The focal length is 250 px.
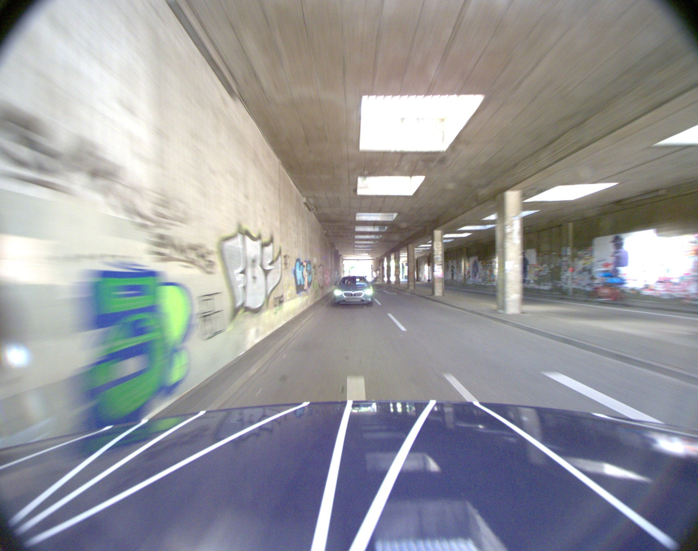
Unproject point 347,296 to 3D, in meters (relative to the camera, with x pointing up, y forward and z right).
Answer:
(-0.85, 11.20, -0.15)

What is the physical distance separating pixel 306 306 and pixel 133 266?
8.78m

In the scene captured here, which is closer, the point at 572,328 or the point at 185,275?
the point at 185,275

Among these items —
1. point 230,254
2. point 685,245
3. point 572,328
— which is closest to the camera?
point 230,254

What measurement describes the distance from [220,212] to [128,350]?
2.44m

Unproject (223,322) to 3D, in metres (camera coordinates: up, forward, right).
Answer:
(-0.71, 3.99, -2.06)

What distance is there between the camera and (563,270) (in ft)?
51.0

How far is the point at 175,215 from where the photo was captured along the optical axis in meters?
2.98

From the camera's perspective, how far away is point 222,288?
4.02 m

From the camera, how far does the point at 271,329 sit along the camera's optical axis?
636 cm

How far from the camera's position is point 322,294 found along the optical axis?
653 inches

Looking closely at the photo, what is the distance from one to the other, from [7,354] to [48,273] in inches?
21.6

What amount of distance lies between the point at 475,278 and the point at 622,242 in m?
15.0

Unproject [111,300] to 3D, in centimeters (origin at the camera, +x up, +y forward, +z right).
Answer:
(-20, 216, -210)

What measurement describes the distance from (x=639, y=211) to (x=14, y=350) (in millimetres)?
18745

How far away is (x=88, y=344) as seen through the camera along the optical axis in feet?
6.46

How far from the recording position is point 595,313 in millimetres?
9864

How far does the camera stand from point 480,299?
1495cm

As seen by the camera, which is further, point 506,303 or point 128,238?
point 506,303

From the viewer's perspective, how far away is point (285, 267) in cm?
770

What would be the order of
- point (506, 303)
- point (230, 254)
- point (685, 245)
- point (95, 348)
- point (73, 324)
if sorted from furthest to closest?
point (685, 245)
point (506, 303)
point (230, 254)
point (95, 348)
point (73, 324)

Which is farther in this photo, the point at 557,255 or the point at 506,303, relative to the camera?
the point at 557,255

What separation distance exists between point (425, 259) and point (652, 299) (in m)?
34.9
